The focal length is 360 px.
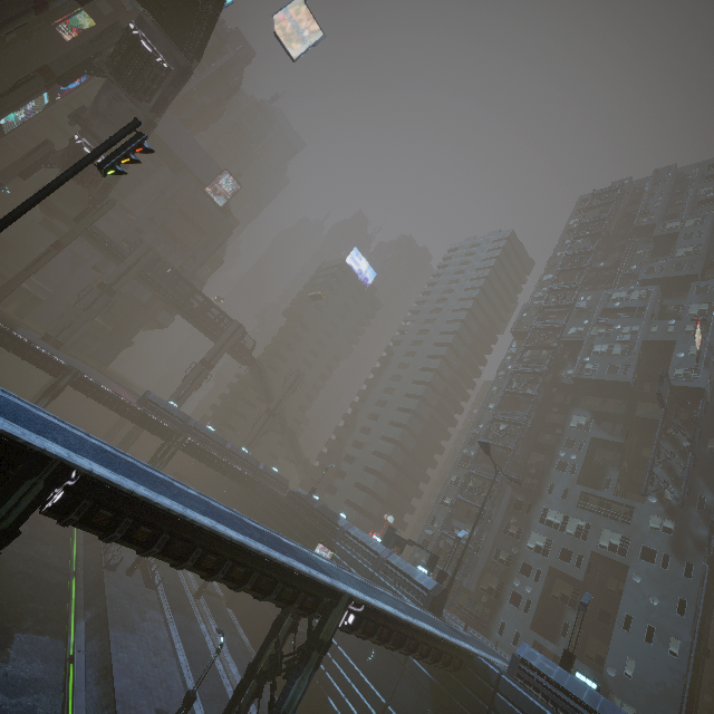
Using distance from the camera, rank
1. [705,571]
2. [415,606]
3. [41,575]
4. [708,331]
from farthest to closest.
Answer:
[708,331]
[705,571]
[41,575]
[415,606]

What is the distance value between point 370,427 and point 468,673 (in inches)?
1718

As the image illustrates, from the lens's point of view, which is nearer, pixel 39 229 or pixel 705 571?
pixel 705 571

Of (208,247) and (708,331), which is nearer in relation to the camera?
(708,331)

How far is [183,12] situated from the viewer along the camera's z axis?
1070 inches

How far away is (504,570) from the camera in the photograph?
1495 inches

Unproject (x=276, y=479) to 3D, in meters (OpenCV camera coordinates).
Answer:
(-11.89, 17.96, 52.50)

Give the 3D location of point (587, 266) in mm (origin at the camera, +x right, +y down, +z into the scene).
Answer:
(35149, -13873, 54469)

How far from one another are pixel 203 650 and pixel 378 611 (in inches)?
824

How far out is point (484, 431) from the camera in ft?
154

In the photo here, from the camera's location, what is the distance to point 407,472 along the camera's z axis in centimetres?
6334

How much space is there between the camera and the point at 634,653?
28.7 metres

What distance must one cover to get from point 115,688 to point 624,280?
225 ft

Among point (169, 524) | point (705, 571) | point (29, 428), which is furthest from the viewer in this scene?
point (705, 571)

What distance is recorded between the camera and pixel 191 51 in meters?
30.2

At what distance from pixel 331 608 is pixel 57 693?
16881 mm

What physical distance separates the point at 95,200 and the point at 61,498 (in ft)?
151

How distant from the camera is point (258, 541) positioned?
14281 mm

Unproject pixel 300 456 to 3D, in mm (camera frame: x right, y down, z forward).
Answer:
(-10978, 19456, 69562)

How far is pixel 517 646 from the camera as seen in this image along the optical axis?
110ft

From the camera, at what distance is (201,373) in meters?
55.5

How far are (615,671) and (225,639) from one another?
33.0 metres

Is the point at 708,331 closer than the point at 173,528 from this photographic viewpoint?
No
